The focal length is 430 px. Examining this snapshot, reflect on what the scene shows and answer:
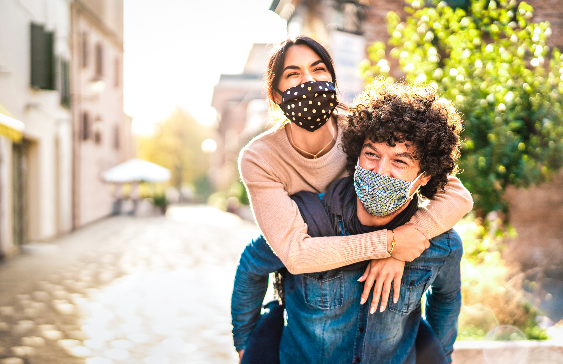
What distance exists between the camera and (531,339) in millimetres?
3920

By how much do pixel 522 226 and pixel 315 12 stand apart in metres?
7.96

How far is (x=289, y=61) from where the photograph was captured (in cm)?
211

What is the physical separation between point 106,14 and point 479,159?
17.4 meters

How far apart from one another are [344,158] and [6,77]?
32.8 ft

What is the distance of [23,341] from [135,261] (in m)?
4.92

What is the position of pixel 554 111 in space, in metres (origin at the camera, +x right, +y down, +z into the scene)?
(3.12, -0.80, 4.92)

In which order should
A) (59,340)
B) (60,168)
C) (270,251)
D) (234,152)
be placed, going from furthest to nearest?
(234,152) → (60,168) → (59,340) → (270,251)

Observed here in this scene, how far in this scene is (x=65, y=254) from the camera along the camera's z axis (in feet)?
34.9

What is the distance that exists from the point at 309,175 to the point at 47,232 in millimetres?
12882

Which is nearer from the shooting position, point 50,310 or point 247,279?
point 247,279

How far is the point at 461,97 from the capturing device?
16.0 ft

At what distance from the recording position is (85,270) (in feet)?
28.2

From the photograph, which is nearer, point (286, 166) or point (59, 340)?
point (286, 166)

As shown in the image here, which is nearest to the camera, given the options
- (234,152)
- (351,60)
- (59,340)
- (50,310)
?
(59,340)

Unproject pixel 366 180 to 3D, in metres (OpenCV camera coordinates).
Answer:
(0.35, -0.01, 1.78)

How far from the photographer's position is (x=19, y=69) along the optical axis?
10300 mm

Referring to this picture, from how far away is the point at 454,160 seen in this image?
74.7 inches

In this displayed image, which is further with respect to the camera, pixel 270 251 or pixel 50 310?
pixel 50 310

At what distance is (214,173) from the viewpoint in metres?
53.1

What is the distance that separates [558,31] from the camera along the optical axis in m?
9.08

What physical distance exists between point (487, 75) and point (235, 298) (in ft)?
14.3

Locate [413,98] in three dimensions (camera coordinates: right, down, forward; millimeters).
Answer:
(565, -360, 1849)
